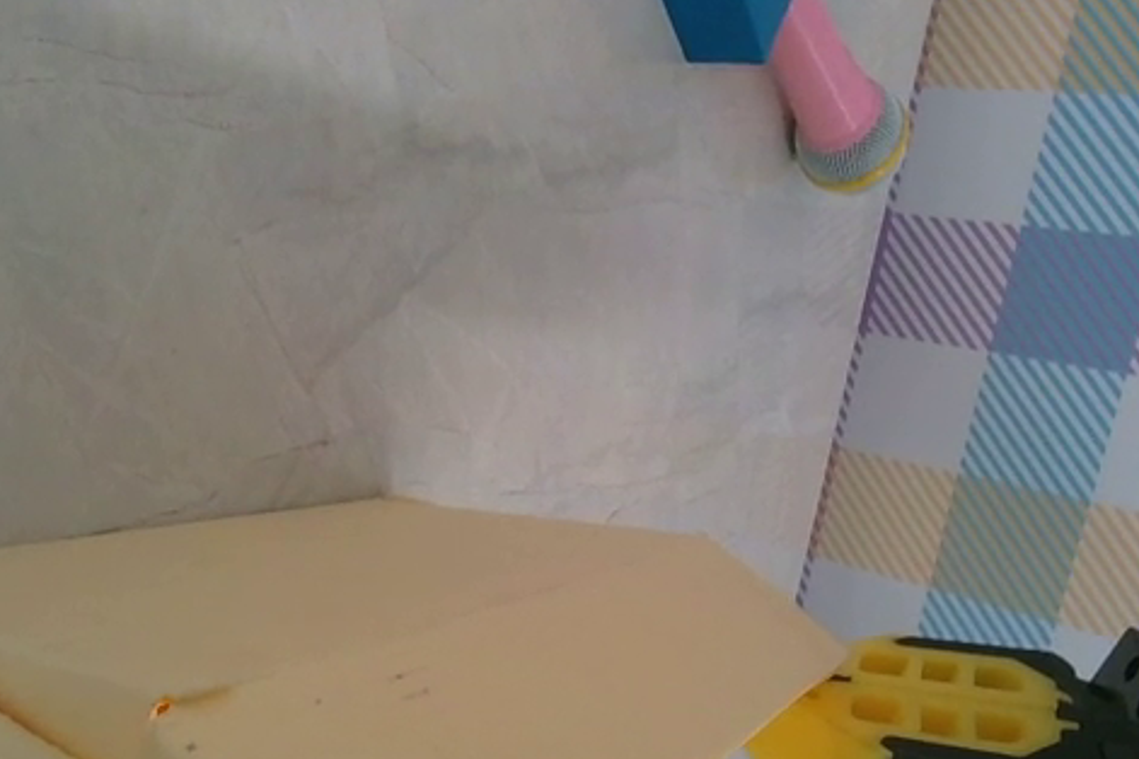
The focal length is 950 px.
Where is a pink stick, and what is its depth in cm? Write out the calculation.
Position in the image: (835, 102)
Edge pixels: (771, 67), (836, 29)
Span in pixels = sqrt((836 - 771)^2 + (67 - 29)^2) = 75 px
True span ≈ 3.0 cm
Distance from the camera = focal length * true span / span in pixels = 950 * 3.0 / 75 = 38.0 cm
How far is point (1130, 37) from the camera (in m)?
0.612
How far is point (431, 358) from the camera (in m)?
0.278
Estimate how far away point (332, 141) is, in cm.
22.6
